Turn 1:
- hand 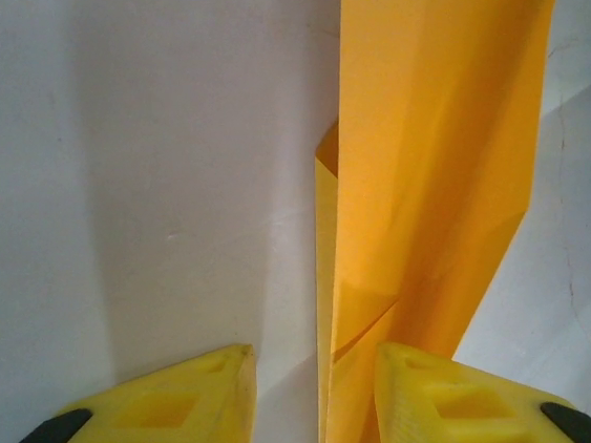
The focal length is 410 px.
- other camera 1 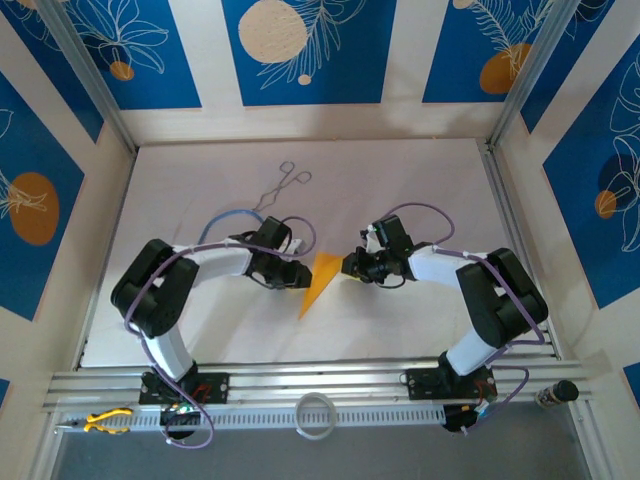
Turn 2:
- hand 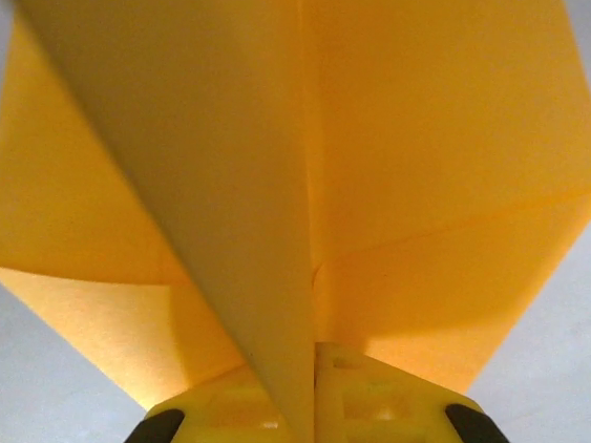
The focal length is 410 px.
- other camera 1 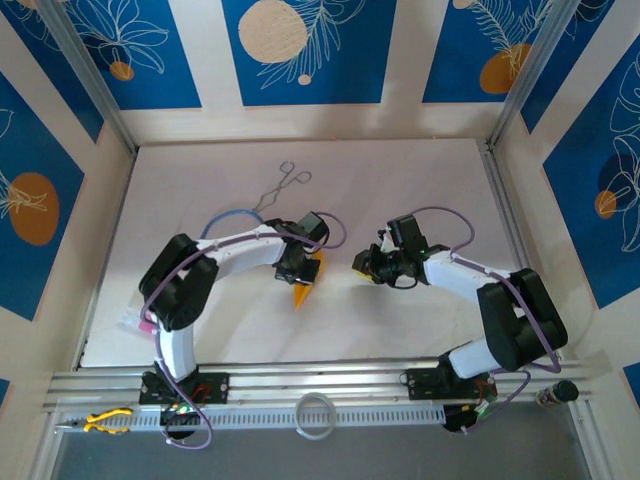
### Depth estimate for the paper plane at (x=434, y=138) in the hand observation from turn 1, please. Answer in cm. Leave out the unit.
10.6

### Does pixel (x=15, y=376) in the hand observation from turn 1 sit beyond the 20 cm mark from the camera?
No

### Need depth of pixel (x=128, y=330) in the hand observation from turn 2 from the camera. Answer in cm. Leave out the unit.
9.4

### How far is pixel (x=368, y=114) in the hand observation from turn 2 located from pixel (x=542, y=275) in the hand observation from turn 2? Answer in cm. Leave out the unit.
6.2

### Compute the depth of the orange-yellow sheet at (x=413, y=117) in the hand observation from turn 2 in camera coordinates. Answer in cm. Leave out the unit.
9.0

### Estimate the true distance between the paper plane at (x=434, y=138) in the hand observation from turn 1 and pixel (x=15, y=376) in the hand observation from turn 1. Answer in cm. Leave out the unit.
10.2

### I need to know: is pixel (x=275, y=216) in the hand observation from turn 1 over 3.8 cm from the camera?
Yes

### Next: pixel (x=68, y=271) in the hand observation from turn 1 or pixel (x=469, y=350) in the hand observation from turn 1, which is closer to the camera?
pixel (x=68, y=271) in the hand observation from turn 1

